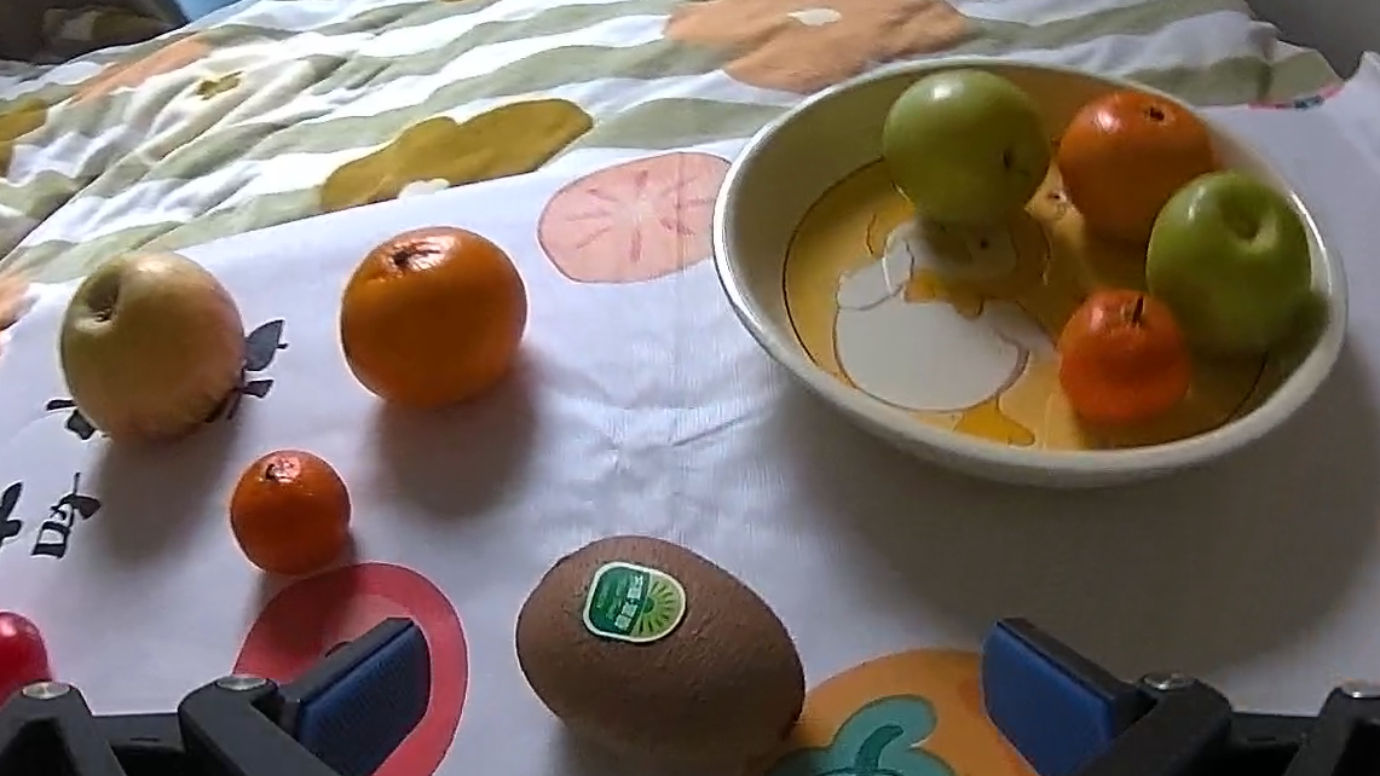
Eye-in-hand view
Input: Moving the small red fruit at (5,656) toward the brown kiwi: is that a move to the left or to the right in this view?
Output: right
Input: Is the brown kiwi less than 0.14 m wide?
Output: Yes
